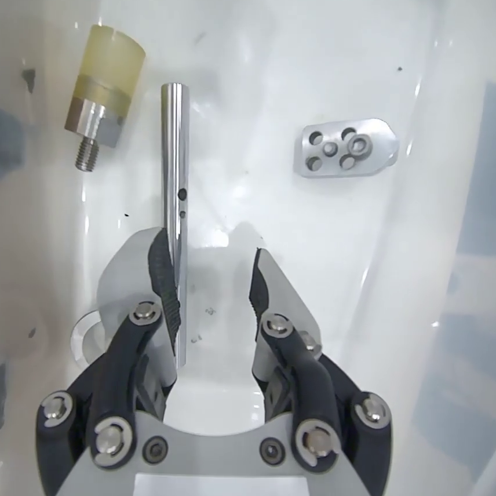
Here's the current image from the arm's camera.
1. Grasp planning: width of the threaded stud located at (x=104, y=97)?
0.023 metres
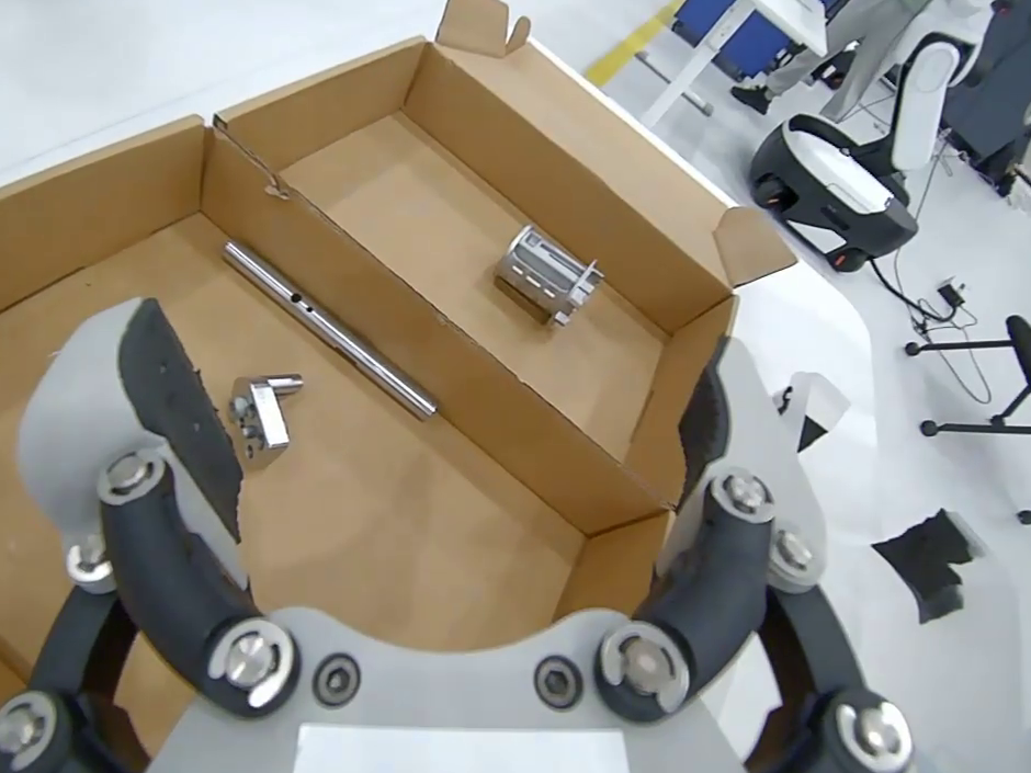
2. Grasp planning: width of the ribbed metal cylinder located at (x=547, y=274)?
0.042 metres
